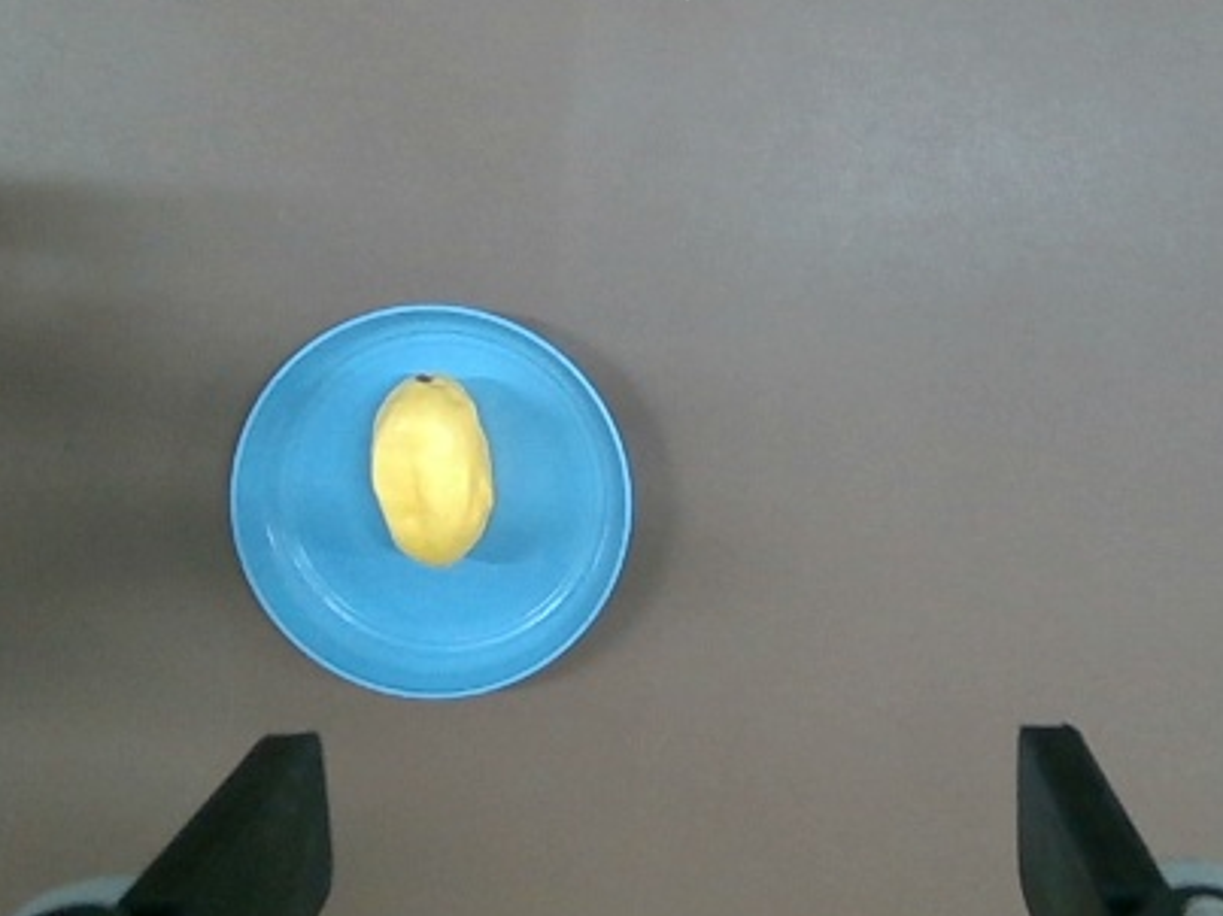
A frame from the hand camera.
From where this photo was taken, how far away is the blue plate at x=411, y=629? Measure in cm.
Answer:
60 centimeters or so.
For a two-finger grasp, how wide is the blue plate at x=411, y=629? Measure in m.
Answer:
0.20 meters, roughly.
